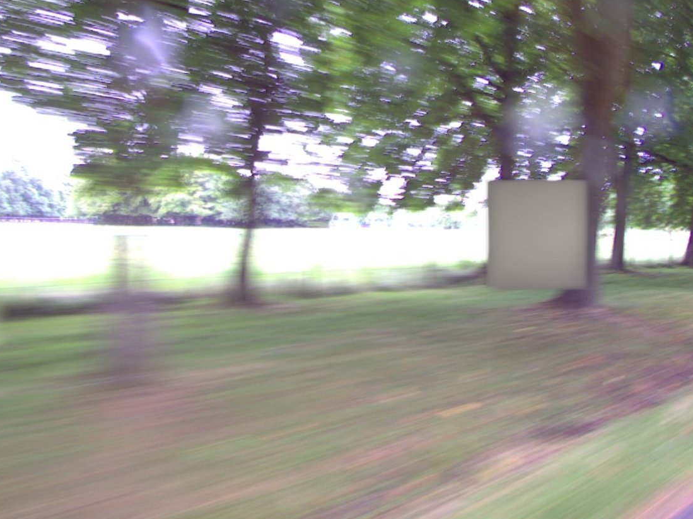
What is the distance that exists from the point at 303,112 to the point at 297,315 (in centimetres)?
428

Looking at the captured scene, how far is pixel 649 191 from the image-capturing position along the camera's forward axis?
1407 inches

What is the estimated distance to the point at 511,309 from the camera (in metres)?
12.4

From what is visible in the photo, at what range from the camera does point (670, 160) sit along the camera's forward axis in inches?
1385

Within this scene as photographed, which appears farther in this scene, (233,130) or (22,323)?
(233,130)

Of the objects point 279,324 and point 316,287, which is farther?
point 316,287

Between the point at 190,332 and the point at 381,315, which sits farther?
the point at 381,315

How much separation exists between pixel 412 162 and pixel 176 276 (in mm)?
8237

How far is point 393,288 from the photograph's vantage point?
55.1ft

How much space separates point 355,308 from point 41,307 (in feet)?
19.1

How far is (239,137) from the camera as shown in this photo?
1341 centimetres

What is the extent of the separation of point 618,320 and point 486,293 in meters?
4.70

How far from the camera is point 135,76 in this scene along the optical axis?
593 cm

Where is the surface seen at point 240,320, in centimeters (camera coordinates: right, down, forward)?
(-179, 100, 1045)

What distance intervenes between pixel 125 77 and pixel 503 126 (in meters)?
15.5

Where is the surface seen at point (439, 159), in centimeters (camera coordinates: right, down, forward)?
(339, -359, 2349)

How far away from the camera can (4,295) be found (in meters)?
9.61

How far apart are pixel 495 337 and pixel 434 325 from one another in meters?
1.18

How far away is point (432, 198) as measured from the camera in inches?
879

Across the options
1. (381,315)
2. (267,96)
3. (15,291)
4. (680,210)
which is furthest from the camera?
(680,210)

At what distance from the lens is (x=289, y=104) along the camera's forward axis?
557 inches

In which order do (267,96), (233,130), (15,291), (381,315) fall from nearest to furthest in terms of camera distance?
(15,291)
(381,315)
(267,96)
(233,130)

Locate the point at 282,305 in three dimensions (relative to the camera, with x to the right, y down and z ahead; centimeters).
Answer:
(-128, 88, 1247)
